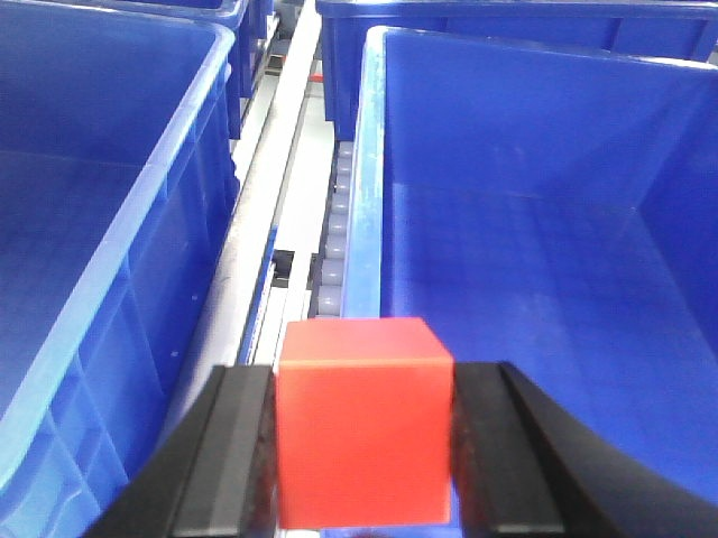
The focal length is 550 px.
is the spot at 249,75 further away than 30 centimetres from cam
Yes.

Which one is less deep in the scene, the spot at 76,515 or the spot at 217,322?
The spot at 76,515.

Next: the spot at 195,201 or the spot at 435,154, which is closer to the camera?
The spot at 195,201.

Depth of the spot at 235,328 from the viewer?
Approx. 43.0 centimetres.

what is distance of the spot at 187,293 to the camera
Approx. 42.6 centimetres.

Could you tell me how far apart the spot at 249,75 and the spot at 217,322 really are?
Approx. 36.1 centimetres.

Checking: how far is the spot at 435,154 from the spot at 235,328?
Approx. 29.6 centimetres.

